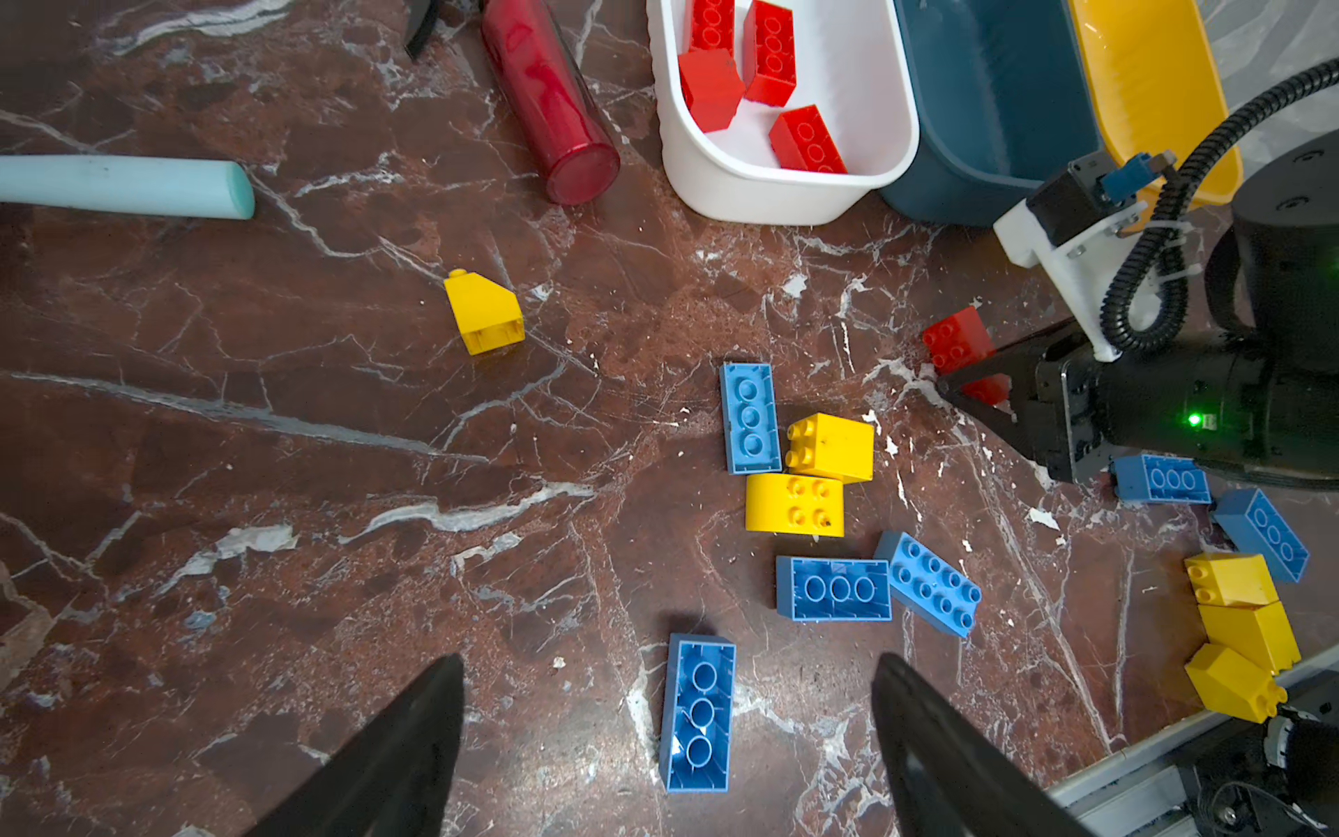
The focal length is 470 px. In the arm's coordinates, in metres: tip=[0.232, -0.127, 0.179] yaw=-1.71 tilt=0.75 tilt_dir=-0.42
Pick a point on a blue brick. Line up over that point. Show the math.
Blue brick: at (697, 713)
Spot straight below the gripper: (583, 598)
Error right in the image ≈ 0.059 m
Error up in the image ≈ -0.053 m
Image right, in the arm's axes = (cos(yaw), sin(yaw)) = (cos(-1.71), sin(-1.71)) = (-0.139, -0.990)
Image up, in the arm's axes = (-sin(yaw), cos(yaw)) = (0.990, -0.139)
Move = error right × image right + error up × image up = 0.059 × (-0.139, -0.990) + (-0.053) × (0.990, -0.139) = (-0.061, -0.051) m
Target = tip + move = (0.232, -0.127) + (-0.061, -0.051) = (0.171, -0.178) m
Length of the move = √((-0.061)² + (-0.051)²) = 0.080 m
Lined up before the move (within 0.02 m)? 0.080 ≥ 0.02, so no
